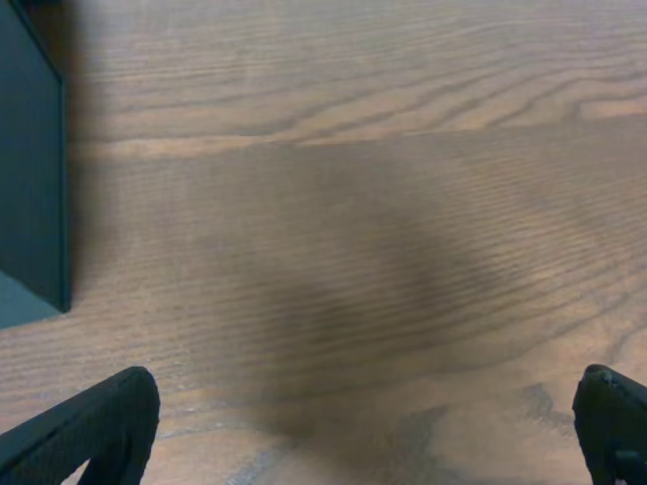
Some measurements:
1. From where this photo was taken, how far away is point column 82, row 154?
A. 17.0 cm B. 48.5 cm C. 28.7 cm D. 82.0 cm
C
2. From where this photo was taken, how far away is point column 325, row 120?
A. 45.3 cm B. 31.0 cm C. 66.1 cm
B
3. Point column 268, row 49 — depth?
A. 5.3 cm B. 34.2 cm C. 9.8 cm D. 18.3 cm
B
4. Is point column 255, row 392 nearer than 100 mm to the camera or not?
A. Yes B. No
B
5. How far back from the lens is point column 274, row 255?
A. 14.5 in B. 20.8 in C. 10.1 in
C
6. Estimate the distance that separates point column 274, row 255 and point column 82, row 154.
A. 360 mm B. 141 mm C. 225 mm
B
